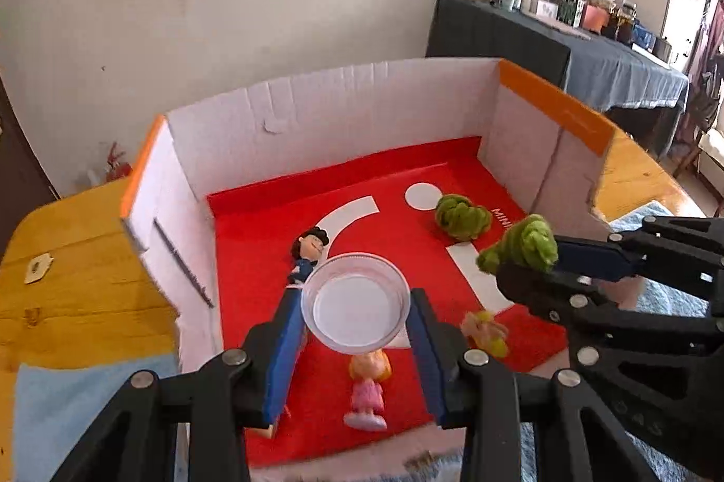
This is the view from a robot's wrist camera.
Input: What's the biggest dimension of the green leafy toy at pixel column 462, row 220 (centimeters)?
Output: around 4.2 cm
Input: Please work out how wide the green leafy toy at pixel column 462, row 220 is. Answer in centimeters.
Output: around 3.0 cm
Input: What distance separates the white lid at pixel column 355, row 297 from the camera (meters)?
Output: around 0.125 m
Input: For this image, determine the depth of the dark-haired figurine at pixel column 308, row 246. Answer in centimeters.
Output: around 22.1 cm
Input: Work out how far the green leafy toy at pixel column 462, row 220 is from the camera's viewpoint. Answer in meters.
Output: around 0.229 m
